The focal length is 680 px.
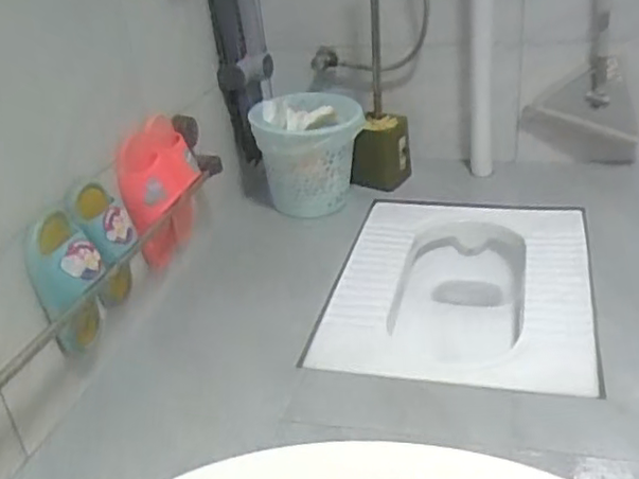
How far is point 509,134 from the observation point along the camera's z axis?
5.200 feet

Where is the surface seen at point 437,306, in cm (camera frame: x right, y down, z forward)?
(23.2, 13.3, 133.5)

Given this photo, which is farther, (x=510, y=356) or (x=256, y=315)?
(x=256, y=315)

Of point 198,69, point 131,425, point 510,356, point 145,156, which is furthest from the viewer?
point 198,69

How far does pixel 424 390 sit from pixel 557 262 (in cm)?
45.5

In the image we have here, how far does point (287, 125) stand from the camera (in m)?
1.382

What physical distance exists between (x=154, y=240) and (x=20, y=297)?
0.962 feet

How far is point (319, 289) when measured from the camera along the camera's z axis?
4.079 feet

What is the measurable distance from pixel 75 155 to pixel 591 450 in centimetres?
84.6

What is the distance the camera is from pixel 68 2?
102.6cm

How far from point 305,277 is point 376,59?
2.020 ft

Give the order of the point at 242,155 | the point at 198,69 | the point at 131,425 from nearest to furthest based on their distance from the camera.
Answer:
the point at 131,425 < the point at 198,69 < the point at 242,155

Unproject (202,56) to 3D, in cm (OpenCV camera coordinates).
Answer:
(-22.9, -36.0, 134.8)

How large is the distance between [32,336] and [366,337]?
1.625 feet

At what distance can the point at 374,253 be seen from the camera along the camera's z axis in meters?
1.345

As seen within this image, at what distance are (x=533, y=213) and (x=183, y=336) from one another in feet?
2.519

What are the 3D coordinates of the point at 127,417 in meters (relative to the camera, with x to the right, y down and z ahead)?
(-0.259, 0.240, 0.928)

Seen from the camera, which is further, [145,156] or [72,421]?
[145,156]

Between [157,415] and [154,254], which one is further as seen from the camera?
[154,254]

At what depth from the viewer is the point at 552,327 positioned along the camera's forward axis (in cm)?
105.4

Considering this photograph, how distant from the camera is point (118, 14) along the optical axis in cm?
111.6

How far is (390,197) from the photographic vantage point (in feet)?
5.016

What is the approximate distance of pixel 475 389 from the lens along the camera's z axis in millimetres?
943
